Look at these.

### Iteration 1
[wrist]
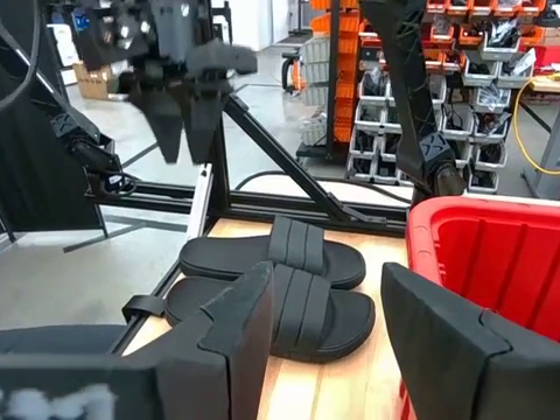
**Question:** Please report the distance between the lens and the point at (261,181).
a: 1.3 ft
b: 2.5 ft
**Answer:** b

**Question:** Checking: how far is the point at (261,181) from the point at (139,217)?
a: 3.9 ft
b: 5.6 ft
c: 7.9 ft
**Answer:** b

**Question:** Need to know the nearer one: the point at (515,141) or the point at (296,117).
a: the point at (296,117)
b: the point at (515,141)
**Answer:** b

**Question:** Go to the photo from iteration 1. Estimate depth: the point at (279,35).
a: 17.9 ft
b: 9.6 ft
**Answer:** a

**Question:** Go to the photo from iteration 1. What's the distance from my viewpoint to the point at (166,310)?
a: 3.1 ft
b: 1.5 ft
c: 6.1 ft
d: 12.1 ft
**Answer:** b


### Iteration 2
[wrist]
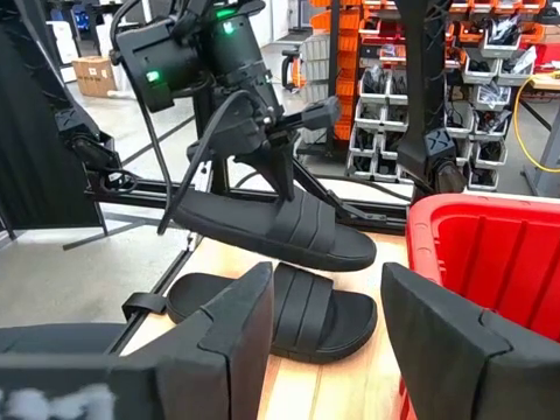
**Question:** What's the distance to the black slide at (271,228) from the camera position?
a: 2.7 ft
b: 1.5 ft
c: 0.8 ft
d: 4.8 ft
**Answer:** b

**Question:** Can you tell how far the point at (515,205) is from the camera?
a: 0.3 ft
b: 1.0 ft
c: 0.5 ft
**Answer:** b

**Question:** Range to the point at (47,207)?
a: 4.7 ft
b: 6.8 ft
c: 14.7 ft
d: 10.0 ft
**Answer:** b

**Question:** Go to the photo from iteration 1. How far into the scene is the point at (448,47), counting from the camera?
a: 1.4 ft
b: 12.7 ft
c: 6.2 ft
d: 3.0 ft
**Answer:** c

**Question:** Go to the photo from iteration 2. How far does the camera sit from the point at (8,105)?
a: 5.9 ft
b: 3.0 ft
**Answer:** a

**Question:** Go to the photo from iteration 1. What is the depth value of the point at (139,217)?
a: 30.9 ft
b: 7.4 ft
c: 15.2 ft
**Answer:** b

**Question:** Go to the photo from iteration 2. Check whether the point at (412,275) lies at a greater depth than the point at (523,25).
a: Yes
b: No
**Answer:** b

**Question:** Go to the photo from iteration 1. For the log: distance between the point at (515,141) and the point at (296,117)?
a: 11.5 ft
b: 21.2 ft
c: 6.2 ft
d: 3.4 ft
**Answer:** c

